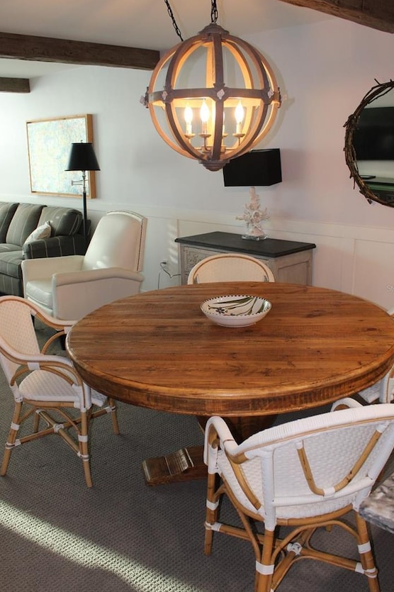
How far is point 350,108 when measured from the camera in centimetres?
362

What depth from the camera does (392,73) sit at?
337 centimetres

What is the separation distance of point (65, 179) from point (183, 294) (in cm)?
390

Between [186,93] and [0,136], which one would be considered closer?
[186,93]

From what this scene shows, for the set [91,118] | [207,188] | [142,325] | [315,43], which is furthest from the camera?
[91,118]

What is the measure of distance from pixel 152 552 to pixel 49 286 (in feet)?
8.65

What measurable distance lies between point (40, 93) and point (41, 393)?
15.7 feet

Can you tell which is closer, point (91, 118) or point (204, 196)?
point (204, 196)

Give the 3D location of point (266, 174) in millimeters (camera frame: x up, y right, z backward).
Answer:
(869, 498, -3962)

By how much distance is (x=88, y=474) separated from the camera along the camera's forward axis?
8.06 ft

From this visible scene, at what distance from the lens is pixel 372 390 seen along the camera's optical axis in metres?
2.40

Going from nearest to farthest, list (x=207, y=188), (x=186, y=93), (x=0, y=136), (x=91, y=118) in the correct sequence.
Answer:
1. (x=186, y=93)
2. (x=207, y=188)
3. (x=91, y=118)
4. (x=0, y=136)

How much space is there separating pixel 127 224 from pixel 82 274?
0.62 metres

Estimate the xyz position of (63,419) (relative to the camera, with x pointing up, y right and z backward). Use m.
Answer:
(-0.70, -0.75, -3.16)

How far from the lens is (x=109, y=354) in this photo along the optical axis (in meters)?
1.97

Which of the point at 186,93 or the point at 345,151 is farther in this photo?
the point at 345,151

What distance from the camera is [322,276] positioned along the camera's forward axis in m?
4.00

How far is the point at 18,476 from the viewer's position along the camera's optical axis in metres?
2.58

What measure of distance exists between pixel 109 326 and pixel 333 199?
2164mm

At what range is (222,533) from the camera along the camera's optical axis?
2.11 m

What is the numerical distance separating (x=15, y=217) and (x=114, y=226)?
253 centimetres

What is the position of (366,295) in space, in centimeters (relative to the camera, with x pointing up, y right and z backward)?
(1, 115, -377)

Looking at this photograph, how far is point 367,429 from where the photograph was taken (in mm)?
1467
